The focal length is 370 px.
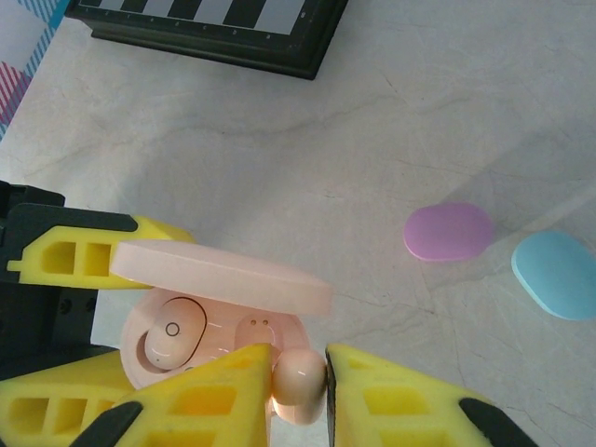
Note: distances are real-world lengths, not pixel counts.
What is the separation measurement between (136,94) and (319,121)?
0.818ft

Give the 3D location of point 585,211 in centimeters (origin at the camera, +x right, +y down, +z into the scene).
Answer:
(20.3, -0.9, 25.2)

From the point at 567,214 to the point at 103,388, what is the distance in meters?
0.29

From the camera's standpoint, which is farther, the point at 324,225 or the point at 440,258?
the point at 324,225

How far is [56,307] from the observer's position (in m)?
0.15

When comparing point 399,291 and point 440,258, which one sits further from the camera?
point 399,291

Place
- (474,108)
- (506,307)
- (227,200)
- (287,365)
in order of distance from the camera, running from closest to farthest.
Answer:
(287,365) < (506,307) < (474,108) < (227,200)

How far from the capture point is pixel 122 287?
118mm

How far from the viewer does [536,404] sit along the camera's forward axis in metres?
0.24

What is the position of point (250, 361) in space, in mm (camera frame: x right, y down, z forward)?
(-9, 30, 79)

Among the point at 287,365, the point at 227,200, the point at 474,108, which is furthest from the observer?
the point at 227,200

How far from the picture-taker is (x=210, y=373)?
2.89 inches

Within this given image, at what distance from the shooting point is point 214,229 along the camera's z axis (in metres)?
0.36

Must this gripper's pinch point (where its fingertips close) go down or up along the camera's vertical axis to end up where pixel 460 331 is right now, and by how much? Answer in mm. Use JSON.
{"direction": "down", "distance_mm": 43}

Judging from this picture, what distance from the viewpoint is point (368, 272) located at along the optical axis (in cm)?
29.9

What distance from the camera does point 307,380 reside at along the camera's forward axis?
0.09m

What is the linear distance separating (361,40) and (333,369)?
34.4cm

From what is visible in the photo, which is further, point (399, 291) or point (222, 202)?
point (222, 202)

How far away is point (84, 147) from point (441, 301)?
45.0cm

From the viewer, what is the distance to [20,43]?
0.56m

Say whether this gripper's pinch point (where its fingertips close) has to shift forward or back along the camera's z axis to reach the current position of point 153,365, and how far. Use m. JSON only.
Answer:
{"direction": "forward", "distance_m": 0.019}

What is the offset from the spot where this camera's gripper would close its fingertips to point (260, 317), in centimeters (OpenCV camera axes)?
(-1.2, -0.7, 1.9)

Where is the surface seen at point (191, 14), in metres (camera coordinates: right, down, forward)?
(-0.107, -0.220, 0.380)

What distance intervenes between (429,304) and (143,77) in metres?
0.41

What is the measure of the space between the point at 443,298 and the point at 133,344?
0.755 feet

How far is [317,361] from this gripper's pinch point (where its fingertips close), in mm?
5

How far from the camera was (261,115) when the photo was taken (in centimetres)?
37.1
